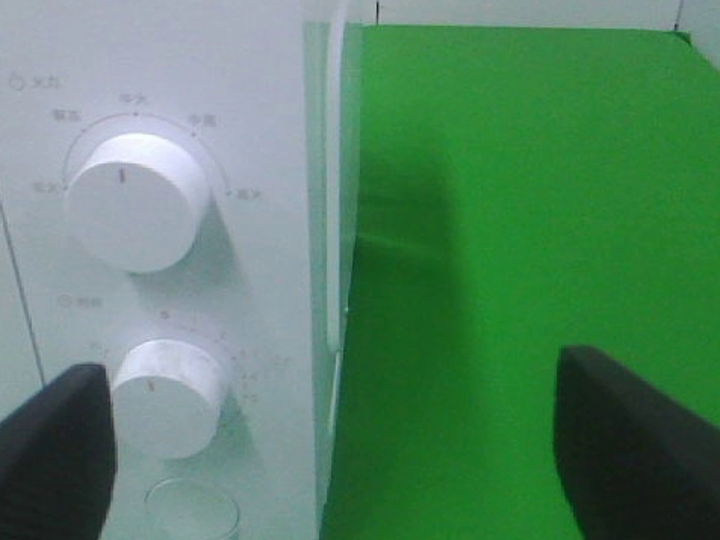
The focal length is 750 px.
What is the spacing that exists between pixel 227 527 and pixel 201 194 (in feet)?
0.481

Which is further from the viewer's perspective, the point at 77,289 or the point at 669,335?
the point at 669,335

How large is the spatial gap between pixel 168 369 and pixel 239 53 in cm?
10.1

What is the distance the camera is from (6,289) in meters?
0.233

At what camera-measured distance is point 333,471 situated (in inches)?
13.91

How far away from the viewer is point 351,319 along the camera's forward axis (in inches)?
17.07

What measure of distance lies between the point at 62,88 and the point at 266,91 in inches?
2.13

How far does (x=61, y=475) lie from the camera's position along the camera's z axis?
10.5 centimetres

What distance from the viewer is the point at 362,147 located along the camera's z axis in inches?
24.25

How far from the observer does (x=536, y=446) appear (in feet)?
1.212

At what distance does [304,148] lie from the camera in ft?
0.673

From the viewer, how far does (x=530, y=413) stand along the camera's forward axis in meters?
0.386

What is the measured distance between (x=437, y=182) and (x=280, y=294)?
359 mm

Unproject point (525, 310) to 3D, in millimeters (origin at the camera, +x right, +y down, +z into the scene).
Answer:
(97, 24, 455)

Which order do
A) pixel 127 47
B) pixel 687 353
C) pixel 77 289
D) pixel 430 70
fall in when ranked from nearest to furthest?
pixel 127 47, pixel 77 289, pixel 687 353, pixel 430 70

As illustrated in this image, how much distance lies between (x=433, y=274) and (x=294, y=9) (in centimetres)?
30.8

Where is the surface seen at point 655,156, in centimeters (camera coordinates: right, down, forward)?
(23.9, -9.2, 62.2)

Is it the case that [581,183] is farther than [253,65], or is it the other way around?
[581,183]

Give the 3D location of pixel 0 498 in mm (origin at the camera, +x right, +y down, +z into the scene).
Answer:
(-40, 25, 86)

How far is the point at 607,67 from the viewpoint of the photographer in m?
0.795

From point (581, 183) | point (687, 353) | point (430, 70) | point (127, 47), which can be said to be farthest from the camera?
point (430, 70)

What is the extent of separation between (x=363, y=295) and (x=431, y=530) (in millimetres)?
159

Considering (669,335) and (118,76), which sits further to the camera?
(669,335)
